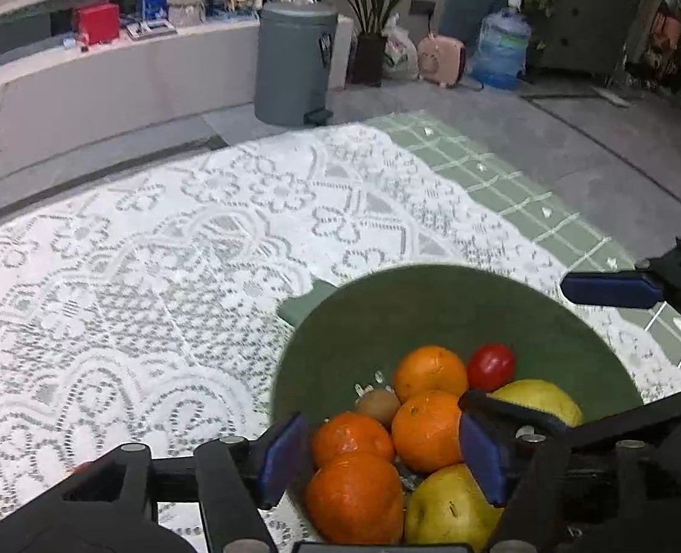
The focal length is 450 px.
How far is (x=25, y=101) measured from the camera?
103.7 centimetres

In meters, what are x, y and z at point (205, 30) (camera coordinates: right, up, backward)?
(-0.450, 0.803, -1.275)

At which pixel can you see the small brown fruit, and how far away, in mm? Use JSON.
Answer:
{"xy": [380, 405], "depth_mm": 248}

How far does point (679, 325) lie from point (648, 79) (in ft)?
14.36

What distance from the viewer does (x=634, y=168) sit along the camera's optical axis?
5.682 feet

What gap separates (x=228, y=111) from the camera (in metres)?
1.50

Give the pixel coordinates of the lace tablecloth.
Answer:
(137, 271)

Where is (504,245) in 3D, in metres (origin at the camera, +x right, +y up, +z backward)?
(0.157, 0.031, -0.418)

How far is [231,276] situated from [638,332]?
363mm

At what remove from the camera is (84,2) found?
1.17 meters

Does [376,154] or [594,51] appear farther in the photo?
[594,51]

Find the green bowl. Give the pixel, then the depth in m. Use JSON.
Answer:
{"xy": [556, 332], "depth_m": 0.249}

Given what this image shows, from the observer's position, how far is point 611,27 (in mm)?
2372

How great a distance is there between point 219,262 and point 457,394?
8.22 inches

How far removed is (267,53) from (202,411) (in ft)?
4.39

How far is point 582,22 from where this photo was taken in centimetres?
218.9

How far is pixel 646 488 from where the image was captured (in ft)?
0.21

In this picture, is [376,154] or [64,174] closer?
[376,154]

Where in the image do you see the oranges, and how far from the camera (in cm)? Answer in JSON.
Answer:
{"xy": [428, 371], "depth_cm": 25.2}

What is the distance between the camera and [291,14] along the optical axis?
1.19 metres

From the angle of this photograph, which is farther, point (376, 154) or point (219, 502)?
point (376, 154)
